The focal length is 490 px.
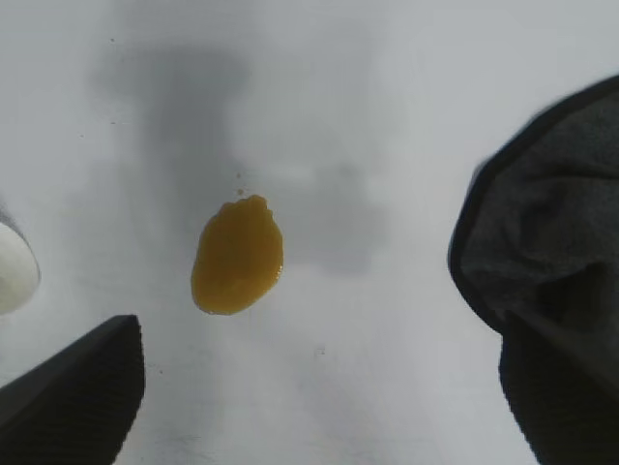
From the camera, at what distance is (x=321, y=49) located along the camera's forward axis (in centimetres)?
29.1

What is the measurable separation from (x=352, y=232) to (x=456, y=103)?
90 millimetres

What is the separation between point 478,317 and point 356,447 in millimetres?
100

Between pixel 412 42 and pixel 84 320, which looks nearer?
pixel 412 42

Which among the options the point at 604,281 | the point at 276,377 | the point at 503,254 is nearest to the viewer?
the point at 604,281

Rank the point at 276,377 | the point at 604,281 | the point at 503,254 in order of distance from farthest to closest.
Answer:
the point at 276,377 → the point at 503,254 → the point at 604,281

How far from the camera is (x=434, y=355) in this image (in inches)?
10.70

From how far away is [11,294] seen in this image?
1.096ft

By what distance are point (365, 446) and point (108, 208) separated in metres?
0.216

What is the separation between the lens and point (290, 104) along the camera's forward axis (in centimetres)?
29.6

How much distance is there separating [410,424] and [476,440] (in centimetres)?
3.4

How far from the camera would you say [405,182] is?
10.85 inches

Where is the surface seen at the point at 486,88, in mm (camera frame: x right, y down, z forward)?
(91, -70, 263)

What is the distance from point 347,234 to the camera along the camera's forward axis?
285 millimetres

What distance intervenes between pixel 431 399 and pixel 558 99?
0.170 meters

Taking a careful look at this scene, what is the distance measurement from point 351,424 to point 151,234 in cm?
16.8

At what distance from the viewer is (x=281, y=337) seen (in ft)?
0.966

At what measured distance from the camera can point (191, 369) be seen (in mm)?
308

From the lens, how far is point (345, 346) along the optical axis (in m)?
0.285

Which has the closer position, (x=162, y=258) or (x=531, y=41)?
(x=531, y=41)

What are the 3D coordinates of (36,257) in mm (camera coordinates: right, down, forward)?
(-185, 24, 336)

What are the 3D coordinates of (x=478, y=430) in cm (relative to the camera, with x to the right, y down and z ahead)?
(8.8, 11.1, 26.5)

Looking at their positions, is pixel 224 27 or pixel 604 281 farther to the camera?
pixel 224 27
